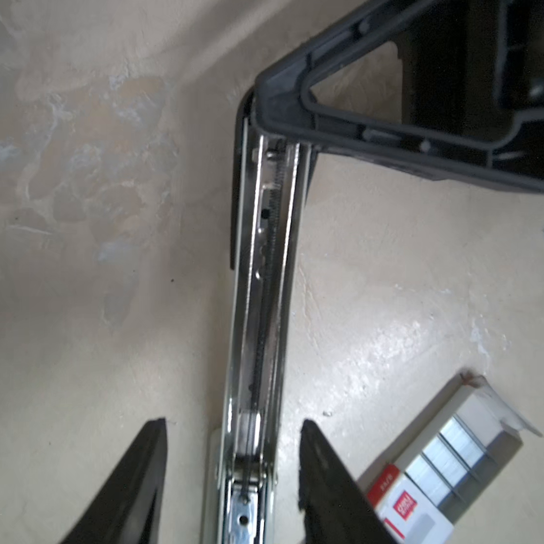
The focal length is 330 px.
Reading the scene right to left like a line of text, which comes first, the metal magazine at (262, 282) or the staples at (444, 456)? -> the staples
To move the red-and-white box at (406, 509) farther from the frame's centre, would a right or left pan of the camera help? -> left
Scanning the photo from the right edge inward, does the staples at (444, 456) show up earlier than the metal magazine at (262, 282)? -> yes
